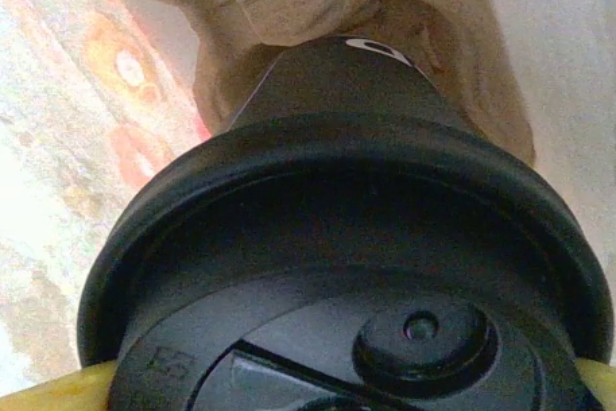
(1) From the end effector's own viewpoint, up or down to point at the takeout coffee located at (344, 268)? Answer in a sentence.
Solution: To point straight at the takeout coffee located at (344, 268), the robot's hand shifts in its camera picture up.
